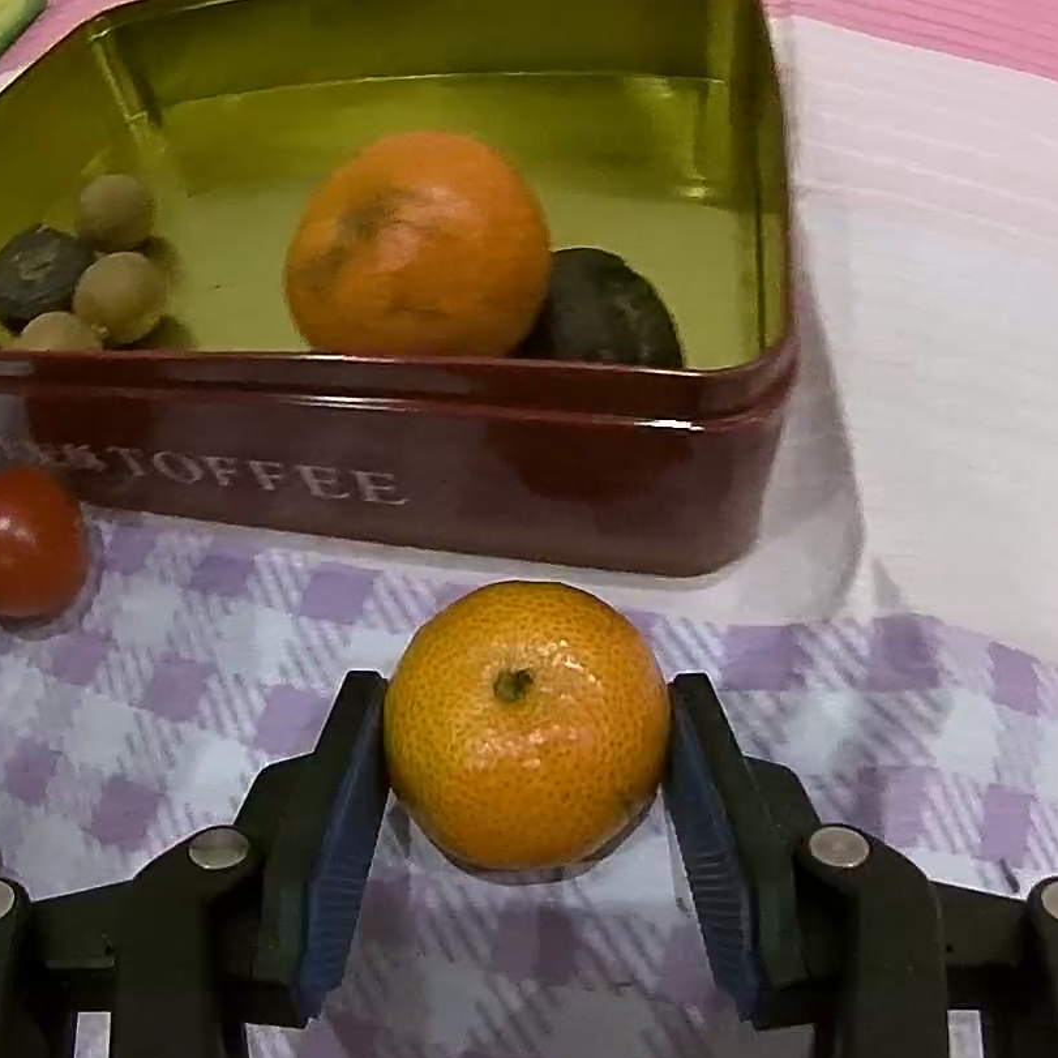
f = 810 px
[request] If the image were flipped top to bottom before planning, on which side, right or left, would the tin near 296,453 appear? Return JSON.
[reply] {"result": "left"}
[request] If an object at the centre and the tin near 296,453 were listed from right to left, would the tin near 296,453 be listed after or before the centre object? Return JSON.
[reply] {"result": "after"}
